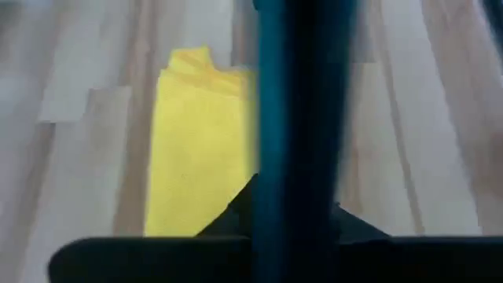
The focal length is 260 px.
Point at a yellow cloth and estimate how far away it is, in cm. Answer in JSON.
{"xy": [201, 167], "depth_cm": 20.4}
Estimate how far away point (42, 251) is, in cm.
20.0
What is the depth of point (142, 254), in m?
0.04
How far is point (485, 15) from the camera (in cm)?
23.1
